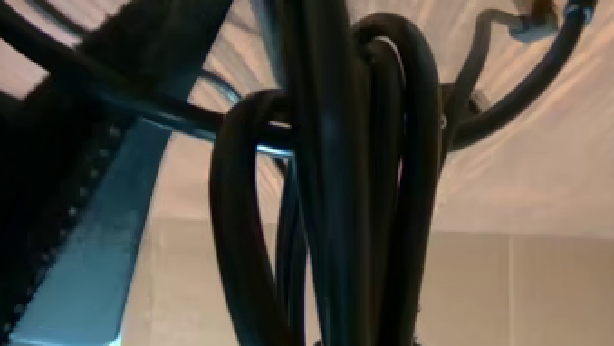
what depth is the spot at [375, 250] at 75 millimetres.
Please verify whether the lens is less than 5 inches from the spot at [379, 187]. Yes.
